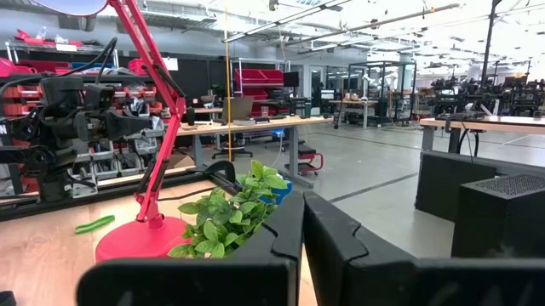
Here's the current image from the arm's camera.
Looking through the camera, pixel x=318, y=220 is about 8 cm away.
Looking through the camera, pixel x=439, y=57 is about 512 cm away.
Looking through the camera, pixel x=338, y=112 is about 564 cm away.
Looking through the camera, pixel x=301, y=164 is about 335 cm away.
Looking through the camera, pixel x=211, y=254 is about 28 cm away.
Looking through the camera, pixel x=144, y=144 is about 203 cm away.
